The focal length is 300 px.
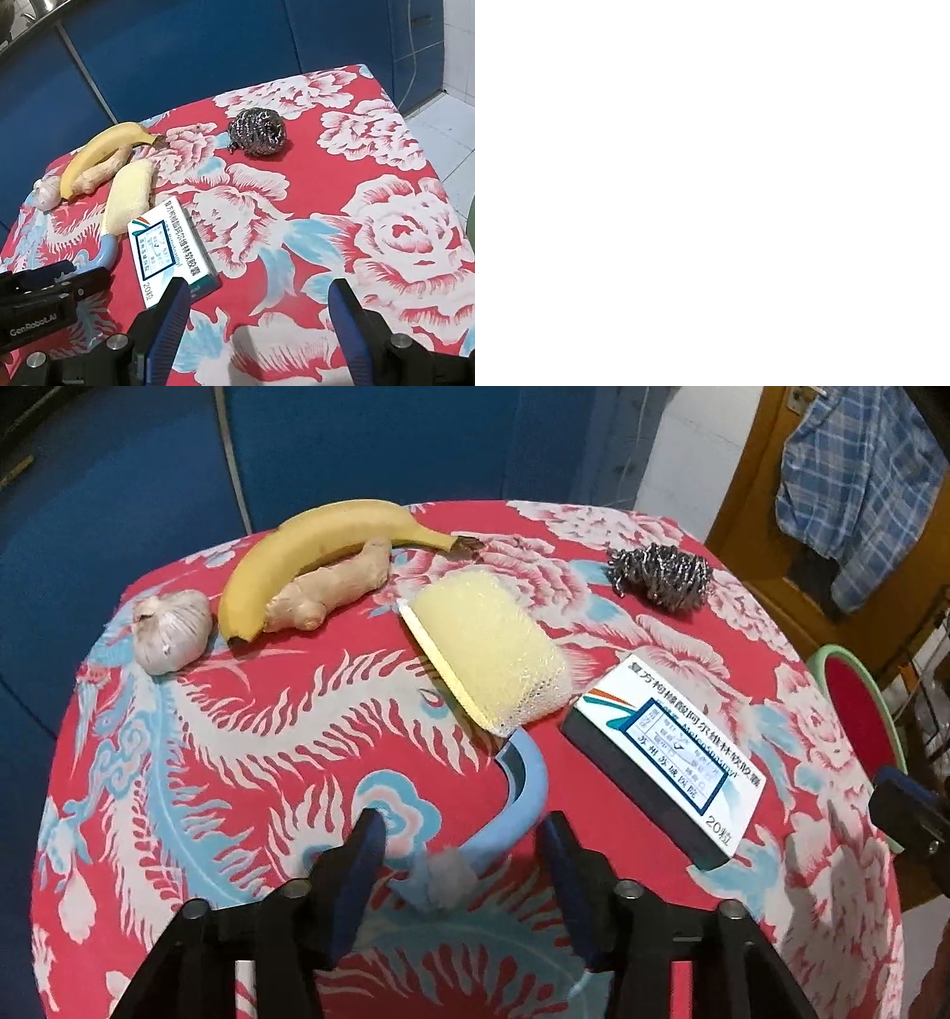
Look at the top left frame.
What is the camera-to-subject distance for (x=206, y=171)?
0.932 ft

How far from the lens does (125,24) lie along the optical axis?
1.584 feet

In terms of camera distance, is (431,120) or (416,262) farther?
(431,120)

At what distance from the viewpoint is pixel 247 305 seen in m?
0.17

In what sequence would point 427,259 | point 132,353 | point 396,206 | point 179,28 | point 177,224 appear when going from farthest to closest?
1. point 179,28
2. point 177,224
3. point 396,206
4. point 427,259
5. point 132,353

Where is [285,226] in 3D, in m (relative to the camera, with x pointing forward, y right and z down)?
(0.207, 0.034, 0.024)

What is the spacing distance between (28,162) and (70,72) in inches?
8.39

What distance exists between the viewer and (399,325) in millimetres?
132

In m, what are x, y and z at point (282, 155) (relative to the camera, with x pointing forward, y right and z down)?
(0.262, 0.040, -0.033)

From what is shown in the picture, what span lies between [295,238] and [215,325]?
79 millimetres

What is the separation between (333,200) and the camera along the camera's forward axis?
20.9 centimetres

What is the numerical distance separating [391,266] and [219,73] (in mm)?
583

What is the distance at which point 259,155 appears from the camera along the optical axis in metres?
0.27

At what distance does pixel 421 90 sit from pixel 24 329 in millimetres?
1316

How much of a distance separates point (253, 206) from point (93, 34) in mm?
492

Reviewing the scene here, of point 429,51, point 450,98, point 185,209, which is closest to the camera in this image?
point 185,209

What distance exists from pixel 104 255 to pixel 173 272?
8.6cm

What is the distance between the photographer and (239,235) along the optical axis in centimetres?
21.6

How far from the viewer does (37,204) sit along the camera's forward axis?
1.119 ft

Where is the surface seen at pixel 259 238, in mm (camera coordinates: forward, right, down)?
(209, 15, 33)

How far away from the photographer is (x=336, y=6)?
0.64m

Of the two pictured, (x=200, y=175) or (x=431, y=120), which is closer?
(x=200, y=175)

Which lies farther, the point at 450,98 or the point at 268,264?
the point at 450,98
